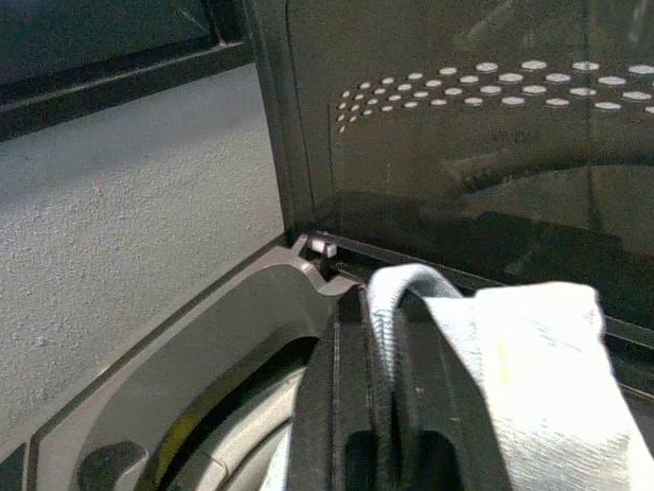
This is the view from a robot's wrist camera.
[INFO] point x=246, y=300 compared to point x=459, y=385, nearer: Point x=459, y=385
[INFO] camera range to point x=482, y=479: 61 millimeters
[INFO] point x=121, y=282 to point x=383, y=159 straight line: 389 millimeters
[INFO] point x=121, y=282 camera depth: 547 millimeters
